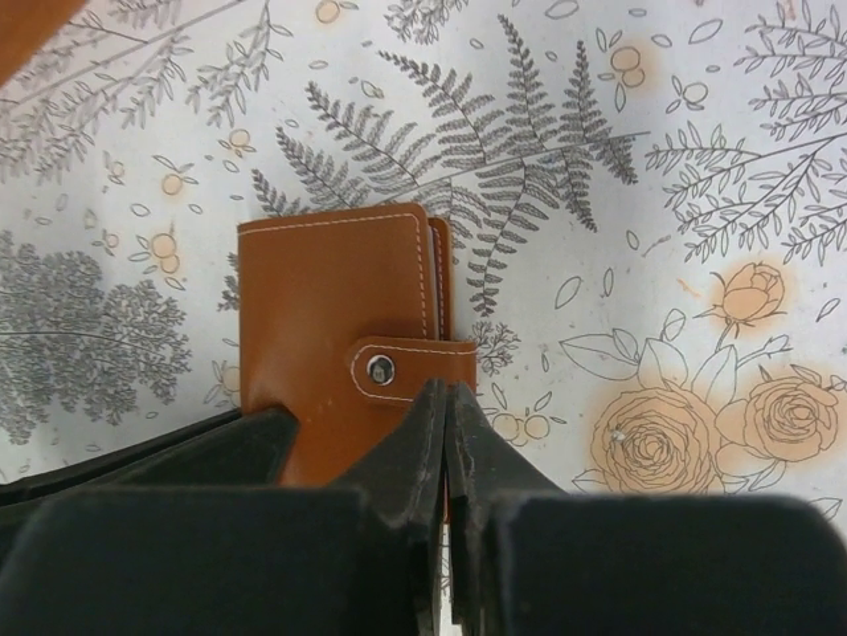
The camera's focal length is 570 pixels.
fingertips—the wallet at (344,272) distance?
2.4 in.
